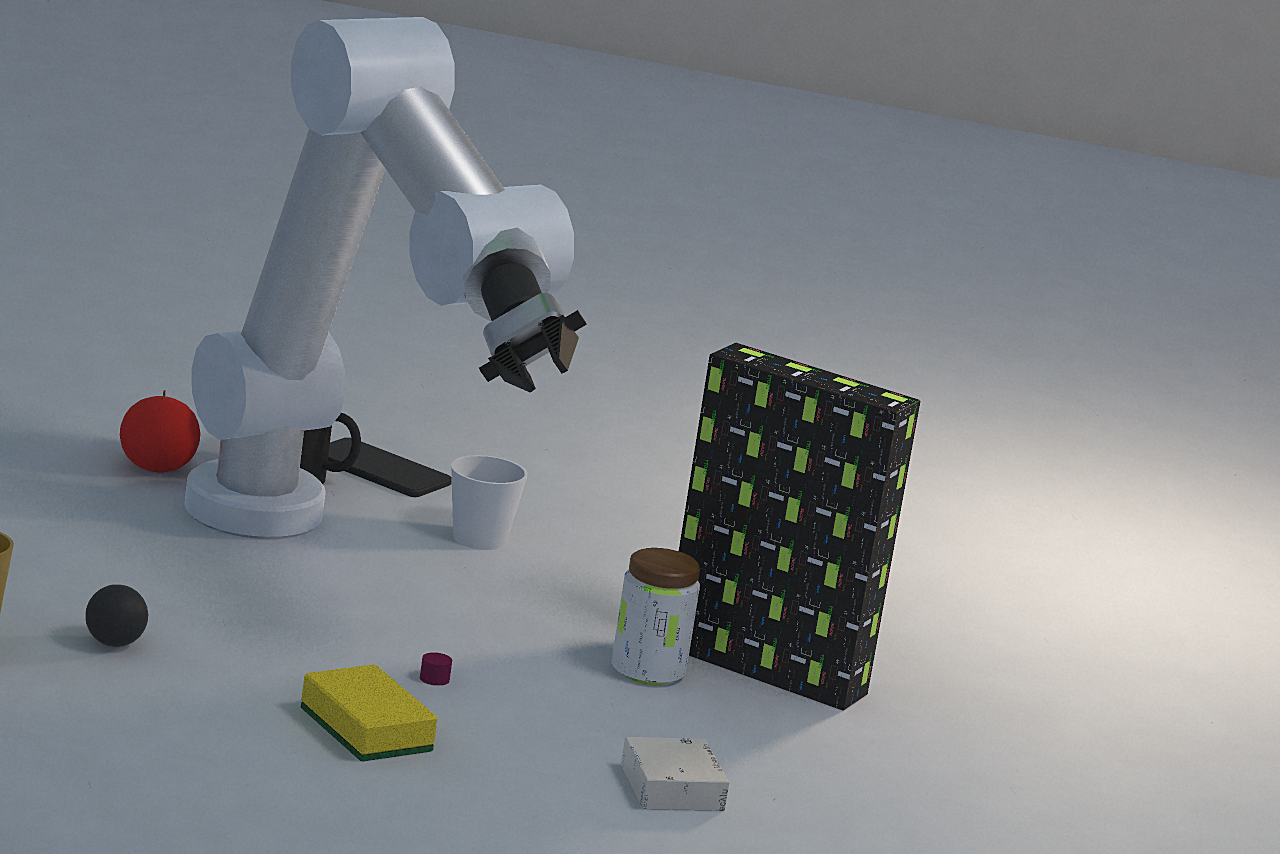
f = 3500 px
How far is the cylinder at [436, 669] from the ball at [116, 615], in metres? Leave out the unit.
0.29
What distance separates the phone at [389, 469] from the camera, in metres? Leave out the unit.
3.68
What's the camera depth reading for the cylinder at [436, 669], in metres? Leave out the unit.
3.20
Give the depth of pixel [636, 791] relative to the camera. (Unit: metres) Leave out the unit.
3.05
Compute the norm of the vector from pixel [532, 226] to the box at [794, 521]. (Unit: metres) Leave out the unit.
0.37
